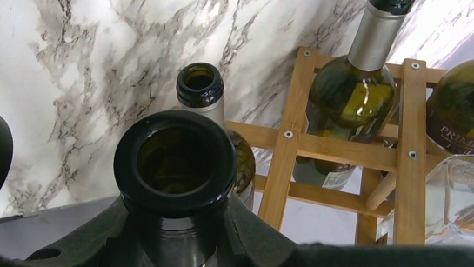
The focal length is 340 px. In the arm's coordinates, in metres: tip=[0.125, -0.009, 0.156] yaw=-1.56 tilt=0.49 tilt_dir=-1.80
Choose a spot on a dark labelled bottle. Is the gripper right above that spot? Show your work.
Dark labelled bottle: pixel (175, 157)
Going straight down, the gripper lands at: (86, 7)
Error right in the image ≈ -0.006 m, ignoring height (the point only appears right of the landing spot because of the viewpoint)
Error up in the image ≈ 0.039 m, ignoring height (the point only appears below the landing spot because of the viewpoint)
Image right, in the arm's axes = (cos(yaw), sin(yaw)) = (cos(-1.56), sin(-1.56)) = (0.011, -1.000)
Image up, in the arm's axes = (-sin(yaw), cos(yaw)) = (1.000, 0.011)
Move = error right × image right + error up × image up = -0.006 × (0.011, -1.000) + 0.039 × (1.000, 0.011) = (0.039, 0.006) m
Target = tip + move = (0.125, -0.009) + (0.039, 0.006) = (0.164, -0.003) m
Distance to move = √(0.039² + 0.006²) = 0.039 m
Lined up (within 0.02 m)? 0.039 ≥ 0.02, so no
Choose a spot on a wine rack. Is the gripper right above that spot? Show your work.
Wine rack: pixel (407, 163)
Going straight down, the gripper lands at: (86, 7)
Error right in the image ≈ 0.196 m
Error up in the image ≈ -0.118 m
Image right, in the arm's axes = (cos(yaw), sin(yaw)) = (cos(-1.56), sin(-1.56)) = (0.011, -1.000)
Image up, in the arm's axes = (-sin(yaw), cos(yaw)) = (1.000, 0.011)
Move = error right × image right + error up × image up = 0.196 × (0.011, -1.000) + (-0.118) × (1.000, 0.011) = (-0.116, -0.197) m
Target = tip + move = (0.125, -0.009) + (-0.116, -0.197) = (0.009, -0.206) m
Distance to move = √((-0.116)² + (-0.197)²) = 0.229 m
Lined up (within 0.02 m)? 0.229 ≥ 0.02, so no
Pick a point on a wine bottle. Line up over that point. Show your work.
Wine bottle: pixel (353, 89)
Going straight down, the gripper lands at: (86, 7)
Error right in the image ≈ 0.186 m
Error up in the image ≈ -0.089 m
Image right, in the arm's axes = (cos(yaw), sin(yaw)) = (cos(-1.56), sin(-1.56)) = (0.011, -1.000)
Image up, in the arm's axes = (-sin(yaw), cos(yaw)) = (1.000, 0.011)
Move = error right × image right + error up × image up = 0.186 × (0.011, -1.000) + (-0.089) × (1.000, 0.011) = (-0.087, -0.187) m
Target = tip + move = (0.125, -0.009) + (-0.087, -0.187) = (0.038, -0.196) m
Distance to move = √((-0.087)² + (-0.187)²) = 0.206 m
Lined up before the move (within 0.02 m)? 0.206 ≥ 0.02, so no
